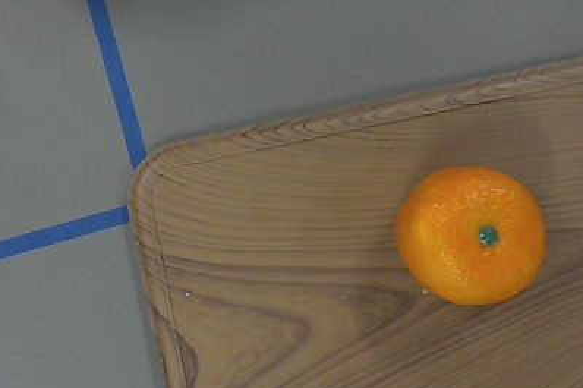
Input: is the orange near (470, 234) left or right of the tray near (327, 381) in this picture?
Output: Right
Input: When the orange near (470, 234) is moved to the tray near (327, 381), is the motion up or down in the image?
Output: Down
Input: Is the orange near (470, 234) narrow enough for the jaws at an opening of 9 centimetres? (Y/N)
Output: Y
